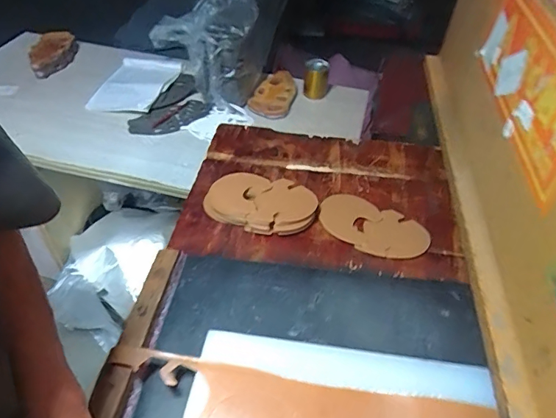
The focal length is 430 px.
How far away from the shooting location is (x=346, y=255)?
67.7 cm

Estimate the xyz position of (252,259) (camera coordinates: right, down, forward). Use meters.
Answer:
(-0.039, 0.077, 0.662)

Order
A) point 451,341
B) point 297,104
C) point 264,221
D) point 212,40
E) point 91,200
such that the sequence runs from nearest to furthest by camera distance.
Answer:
point 451,341 < point 264,221 < point 212,40 < point 297,104 < point 91,200

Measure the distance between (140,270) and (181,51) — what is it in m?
0.658

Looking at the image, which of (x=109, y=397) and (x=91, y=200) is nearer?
(x=109, y=397)

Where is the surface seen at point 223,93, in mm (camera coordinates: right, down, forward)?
(-148, -311, 1168)

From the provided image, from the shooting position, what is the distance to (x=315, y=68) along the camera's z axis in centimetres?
126.7

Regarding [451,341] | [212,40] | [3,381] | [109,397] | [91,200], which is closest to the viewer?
[3,381]

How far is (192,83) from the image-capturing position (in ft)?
4.114

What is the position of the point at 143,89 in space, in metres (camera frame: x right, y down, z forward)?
(-0.382, -0.340, 1.229)

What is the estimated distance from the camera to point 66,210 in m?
1.483

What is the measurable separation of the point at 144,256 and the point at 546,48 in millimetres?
1157

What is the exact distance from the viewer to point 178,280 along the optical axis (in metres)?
0.633

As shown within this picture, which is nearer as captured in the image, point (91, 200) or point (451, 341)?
point (451, 341)

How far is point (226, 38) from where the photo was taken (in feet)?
3.554

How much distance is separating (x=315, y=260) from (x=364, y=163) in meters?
0.281

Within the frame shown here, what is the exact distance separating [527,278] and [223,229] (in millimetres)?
438

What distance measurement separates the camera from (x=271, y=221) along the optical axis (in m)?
0.695

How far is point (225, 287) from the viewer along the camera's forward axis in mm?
626

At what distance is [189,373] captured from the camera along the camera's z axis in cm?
51.9

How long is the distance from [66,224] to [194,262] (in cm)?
102.1

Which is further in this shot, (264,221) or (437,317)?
(264,221)

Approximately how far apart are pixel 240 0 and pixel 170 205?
0.666m
